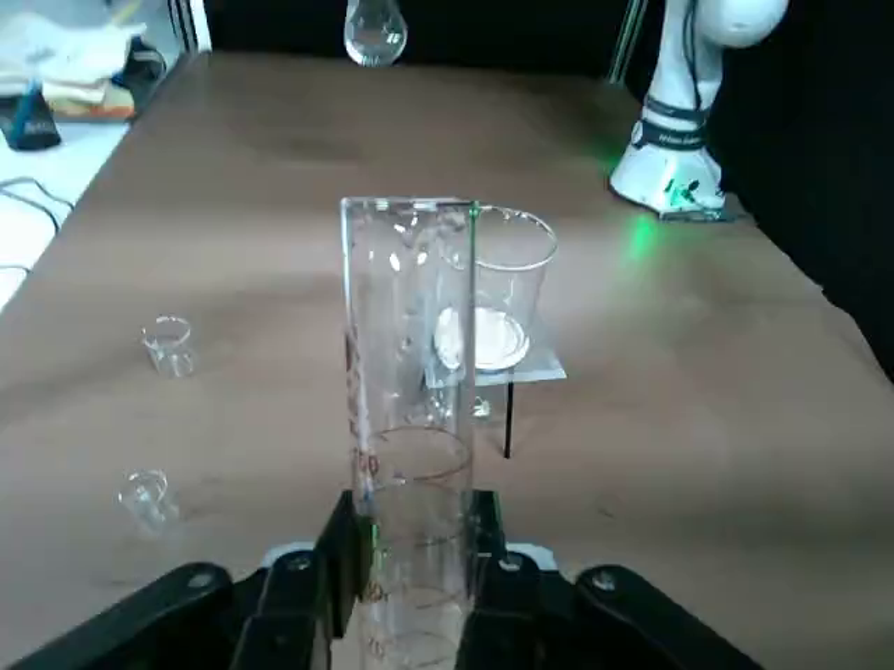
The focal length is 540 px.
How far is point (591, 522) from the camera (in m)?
0.546
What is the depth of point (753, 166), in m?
1.044
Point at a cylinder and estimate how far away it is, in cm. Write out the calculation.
Position in the image: (408, 247)
Edge pixels: (352, 434), (471, 434)
Apparent size = 471 - 352 = 119 px
True size ~ 2.8 cm
Distance from the camera = focal length * true size / apparent size = 540 * 2.8 / 119 = 12.7 cm
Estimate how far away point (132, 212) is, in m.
0.847
